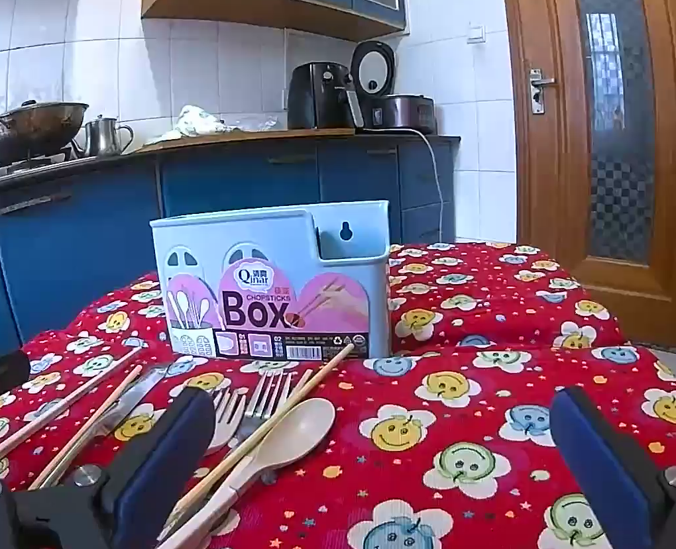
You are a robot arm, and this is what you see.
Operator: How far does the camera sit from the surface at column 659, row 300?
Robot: 1157 millimetres
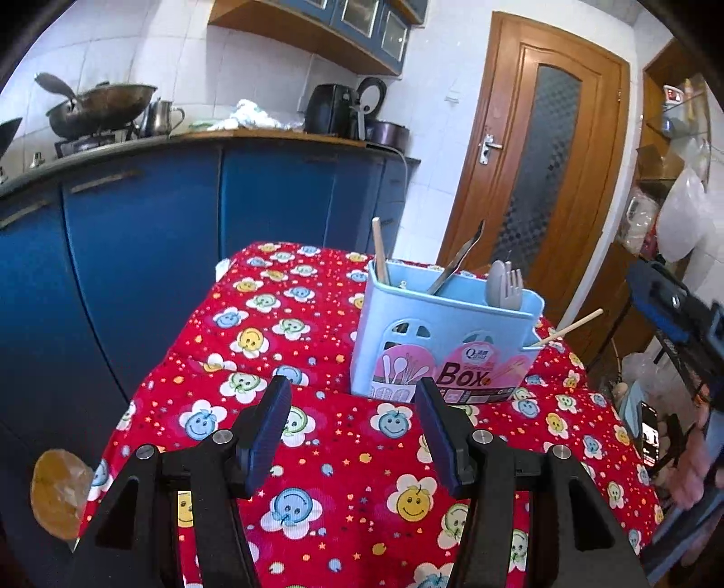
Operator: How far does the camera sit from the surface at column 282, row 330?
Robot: 303 millimetres
